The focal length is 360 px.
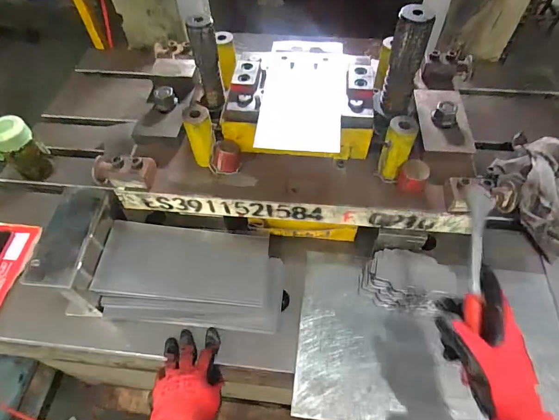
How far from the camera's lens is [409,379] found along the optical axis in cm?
54.5

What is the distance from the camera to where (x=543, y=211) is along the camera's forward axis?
65.5 centimetres

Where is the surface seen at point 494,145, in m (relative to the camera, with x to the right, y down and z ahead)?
(0.466, -0.140, 0.783)

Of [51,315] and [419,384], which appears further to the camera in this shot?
[51,315]

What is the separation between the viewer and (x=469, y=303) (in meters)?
0.39

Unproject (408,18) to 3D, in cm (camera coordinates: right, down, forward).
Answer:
(17.1, -25.3, 47.8)

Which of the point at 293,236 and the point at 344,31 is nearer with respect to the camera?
the point at 293,236

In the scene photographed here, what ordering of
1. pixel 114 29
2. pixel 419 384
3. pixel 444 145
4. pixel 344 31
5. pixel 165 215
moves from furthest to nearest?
1. pixel 344 31
2. pixel 114 29
3. pixel 165 215
4. pixel 444 145
5. pixel 419 384

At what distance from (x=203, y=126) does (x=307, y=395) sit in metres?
0.42

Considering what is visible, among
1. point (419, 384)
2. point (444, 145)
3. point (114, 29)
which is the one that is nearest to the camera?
point (419, 384)

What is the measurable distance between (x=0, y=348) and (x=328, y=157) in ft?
2.14

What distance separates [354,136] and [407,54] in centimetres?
13.3

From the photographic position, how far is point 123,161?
1.850ft

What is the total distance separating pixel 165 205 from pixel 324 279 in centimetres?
29.5

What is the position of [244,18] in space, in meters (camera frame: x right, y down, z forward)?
(-0.206, -1.130, 2.138)

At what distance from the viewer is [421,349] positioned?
0.55 m

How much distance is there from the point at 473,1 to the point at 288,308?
827 millimetres

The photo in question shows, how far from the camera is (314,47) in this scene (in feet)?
2.12

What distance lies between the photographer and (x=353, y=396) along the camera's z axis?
0.52m

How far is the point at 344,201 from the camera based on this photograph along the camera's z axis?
0.58 m

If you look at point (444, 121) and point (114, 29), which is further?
point (114, 29)

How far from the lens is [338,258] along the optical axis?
2.109ft

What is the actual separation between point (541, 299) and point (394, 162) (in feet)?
1.14
